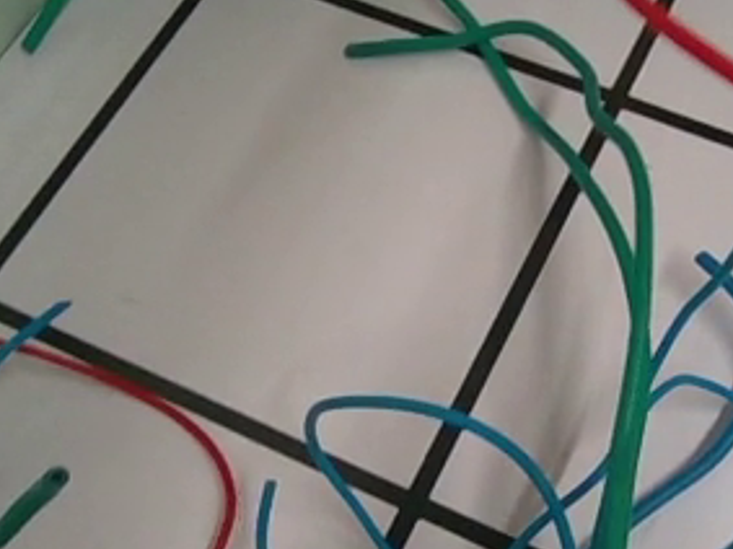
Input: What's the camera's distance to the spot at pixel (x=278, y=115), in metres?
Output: Somewhere near 0.228 metres.
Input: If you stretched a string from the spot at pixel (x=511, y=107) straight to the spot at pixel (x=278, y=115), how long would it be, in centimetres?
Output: I'd say 5.1 centimetres.
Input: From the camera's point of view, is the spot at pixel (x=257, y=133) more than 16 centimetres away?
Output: Yes.
